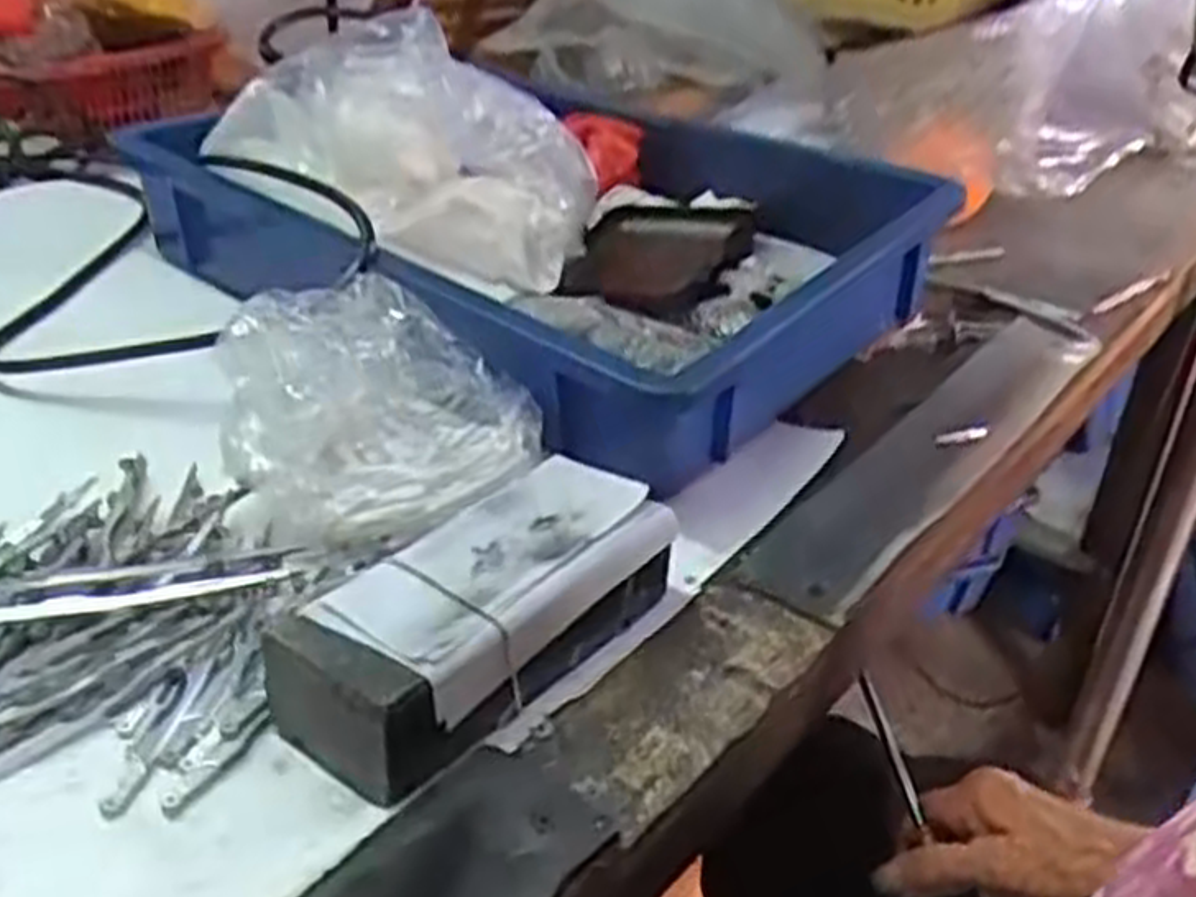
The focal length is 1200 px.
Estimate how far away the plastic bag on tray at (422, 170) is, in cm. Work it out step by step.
Edges: (250, 80), (579, 250)
Actual size ≈ 20.6 cm
Size in pixels = √((579 - 250)² + (250 - 80)²) = 370 px
Depth = focal length × actual size / size in pixels = 1200 × 20.6 / 370 = 66.8 cm
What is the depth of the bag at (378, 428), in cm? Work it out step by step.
Edges: (221, 420), (542, 418)
Actual size ≈ 13.9 cm
Size in pixels = √((542 - 221)² + (420 - 418)²) = 321 px
Depth = focal length × actual size / size in pixels = 1200 × 13.9 / 321 = 52.0 cm
